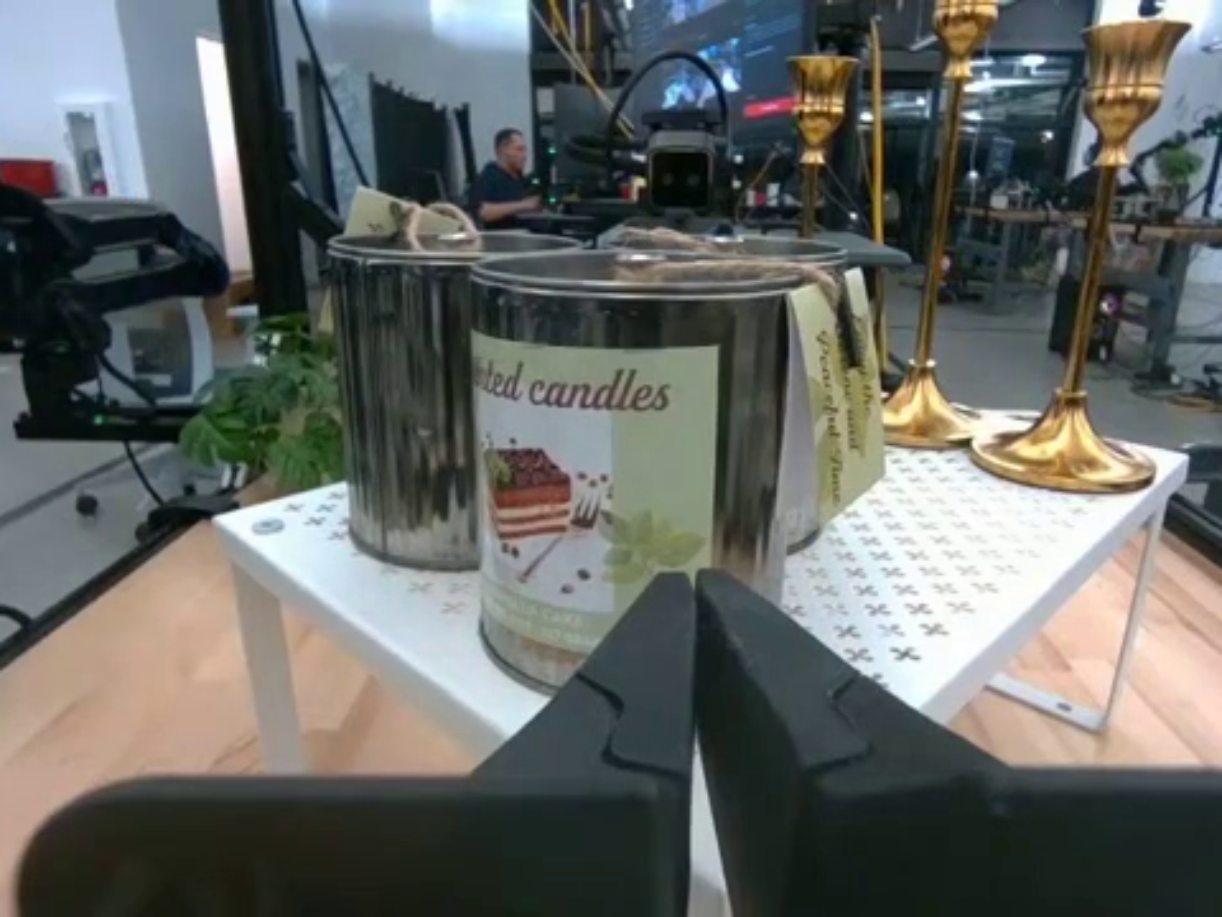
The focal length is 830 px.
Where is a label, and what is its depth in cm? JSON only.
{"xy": [599, 419], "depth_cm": 15.6}
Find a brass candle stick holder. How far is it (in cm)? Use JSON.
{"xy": [1057, 457], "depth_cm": 31.6}
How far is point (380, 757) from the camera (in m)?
0.368
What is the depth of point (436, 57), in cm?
521.4
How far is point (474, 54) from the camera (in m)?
5.410
